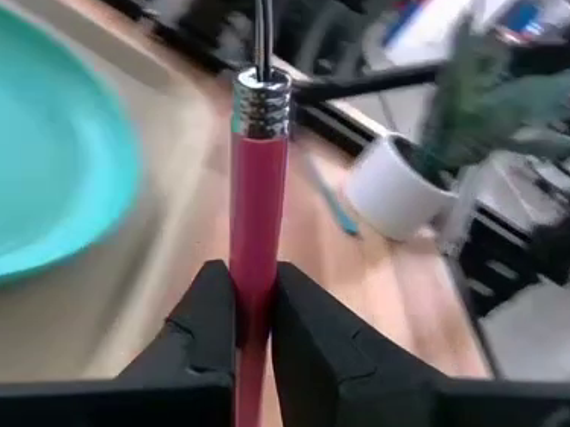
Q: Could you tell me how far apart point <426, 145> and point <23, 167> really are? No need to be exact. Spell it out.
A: thirty-nine centimetres
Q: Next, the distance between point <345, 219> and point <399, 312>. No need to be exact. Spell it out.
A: eleven centimetres
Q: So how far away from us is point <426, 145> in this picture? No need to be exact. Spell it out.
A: fifty-three centimetres
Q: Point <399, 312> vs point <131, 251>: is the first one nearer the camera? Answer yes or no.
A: no
